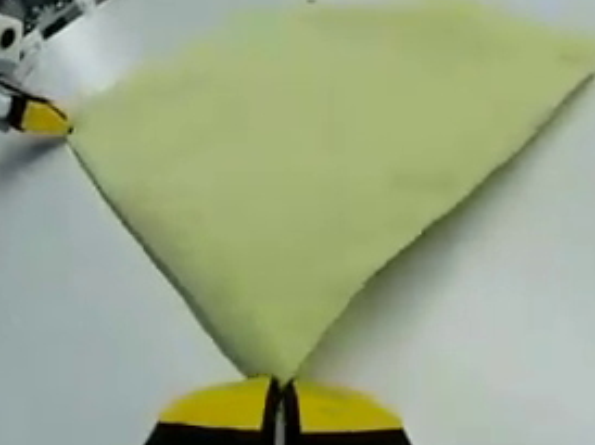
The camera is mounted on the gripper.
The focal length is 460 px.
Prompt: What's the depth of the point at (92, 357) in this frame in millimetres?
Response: Roughly 163 millimeters from the viewpoint.

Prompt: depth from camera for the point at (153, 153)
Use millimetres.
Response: Roughly 268 millimeters.

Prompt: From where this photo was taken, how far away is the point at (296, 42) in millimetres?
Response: It's about 297 millimeters away.

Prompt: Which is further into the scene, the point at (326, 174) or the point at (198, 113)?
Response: The point at (198, 113).

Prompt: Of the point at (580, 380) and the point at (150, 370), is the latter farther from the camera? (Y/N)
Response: Y

